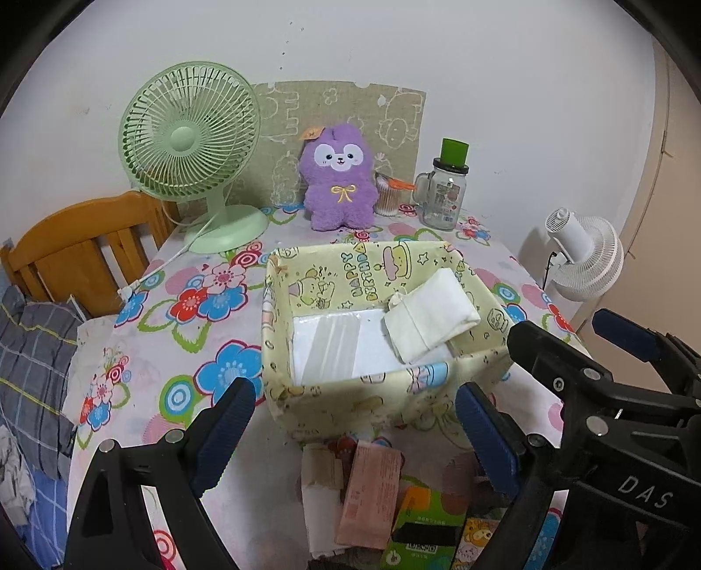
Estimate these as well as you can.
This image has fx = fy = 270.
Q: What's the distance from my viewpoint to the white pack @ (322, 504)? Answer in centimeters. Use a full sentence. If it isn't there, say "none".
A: From the lens, the white pack @ (322, 504) is about 16.2 cm away.
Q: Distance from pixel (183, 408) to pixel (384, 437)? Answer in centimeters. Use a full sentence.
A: Measured point to point, pixel (384, 437) and pixel (183, 408) are 20.1 cm apart.
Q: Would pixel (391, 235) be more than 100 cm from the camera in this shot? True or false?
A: false
